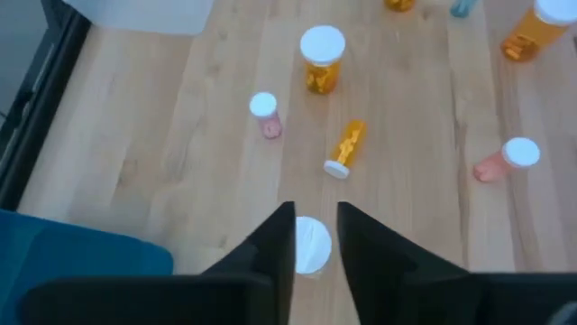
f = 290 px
point x=126, y=144 depth value - 34.7 cm
depth of point x=142, y=171 - 33.5 cm
point x=142, y=171 to point x=277, y=193 dist - 15.9 cm
